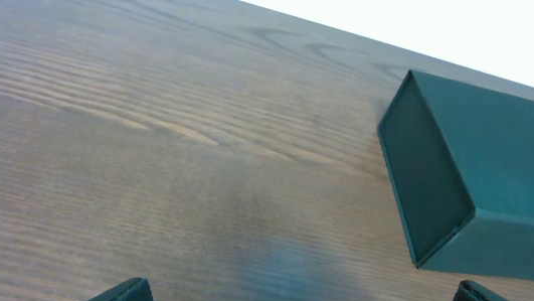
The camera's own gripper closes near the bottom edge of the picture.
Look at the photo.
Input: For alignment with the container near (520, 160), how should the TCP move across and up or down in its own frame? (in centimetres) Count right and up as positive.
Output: (18.6, -3.2)
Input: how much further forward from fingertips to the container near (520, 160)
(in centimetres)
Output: 18.2
